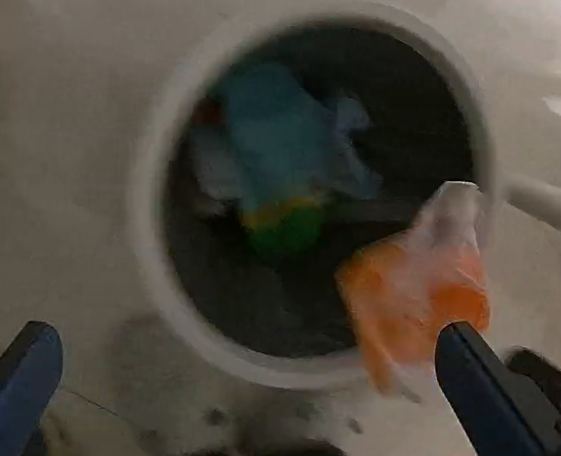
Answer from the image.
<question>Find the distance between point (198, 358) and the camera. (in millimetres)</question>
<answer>Around 557 mm</answer>
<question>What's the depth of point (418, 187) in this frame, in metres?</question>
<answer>Around 0.363 m</answer>
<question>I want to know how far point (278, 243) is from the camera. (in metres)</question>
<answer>Around 0.410 m</answer>
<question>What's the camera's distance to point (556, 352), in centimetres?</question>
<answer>Around 80.5 cm</answer>
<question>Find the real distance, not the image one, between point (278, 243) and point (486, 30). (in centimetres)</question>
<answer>Around 43.9 cm</answer>
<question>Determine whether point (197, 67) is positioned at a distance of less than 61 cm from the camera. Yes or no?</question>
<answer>Yes</answer>
